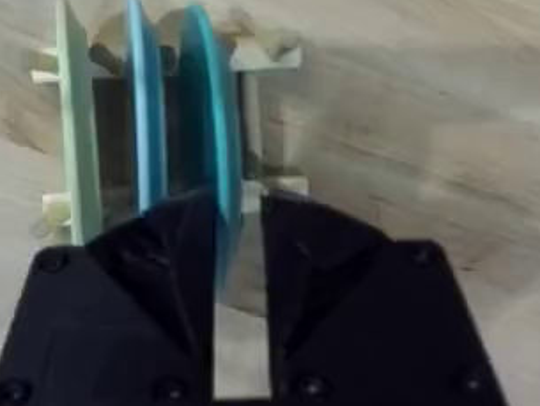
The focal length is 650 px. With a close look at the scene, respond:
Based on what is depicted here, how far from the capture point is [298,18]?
0.314 meters

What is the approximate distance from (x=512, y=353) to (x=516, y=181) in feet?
0.296

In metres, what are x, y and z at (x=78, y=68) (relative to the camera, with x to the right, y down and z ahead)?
(-0.062, -0.044, 0.206)

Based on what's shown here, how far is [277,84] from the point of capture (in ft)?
1.042

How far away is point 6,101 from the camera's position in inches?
12.03

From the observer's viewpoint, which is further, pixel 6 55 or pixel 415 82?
pixel 415 82

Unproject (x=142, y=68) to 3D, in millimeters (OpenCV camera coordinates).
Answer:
(-41, -43, 202)

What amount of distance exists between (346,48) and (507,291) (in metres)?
0.151

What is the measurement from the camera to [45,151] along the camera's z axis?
311 mm

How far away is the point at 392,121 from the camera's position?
1.072 ft

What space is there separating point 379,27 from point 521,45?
0.073 m

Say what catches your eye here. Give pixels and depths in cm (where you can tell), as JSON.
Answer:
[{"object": "thin turquoise plate", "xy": [208, 98]}, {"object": "pale wooden dish rack", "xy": [264, 59], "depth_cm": 29.9}]

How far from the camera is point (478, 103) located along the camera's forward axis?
1.083 ft

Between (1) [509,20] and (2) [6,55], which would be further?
(1) [509,20]

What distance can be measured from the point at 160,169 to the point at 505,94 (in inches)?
8.03

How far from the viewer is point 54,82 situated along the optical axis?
29.0cm

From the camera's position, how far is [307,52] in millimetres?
317
